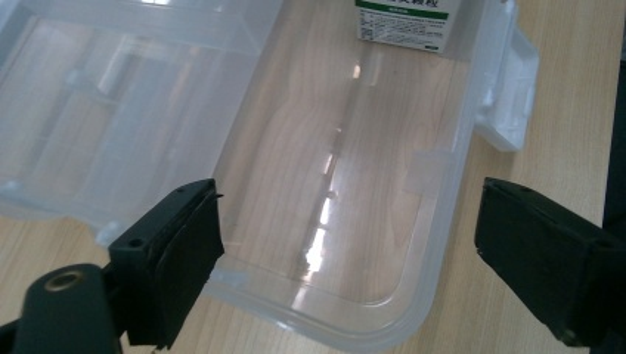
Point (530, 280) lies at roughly 77 mm from the camera.
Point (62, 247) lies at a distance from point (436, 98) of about 366 mm.
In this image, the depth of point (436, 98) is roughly 268 mm.
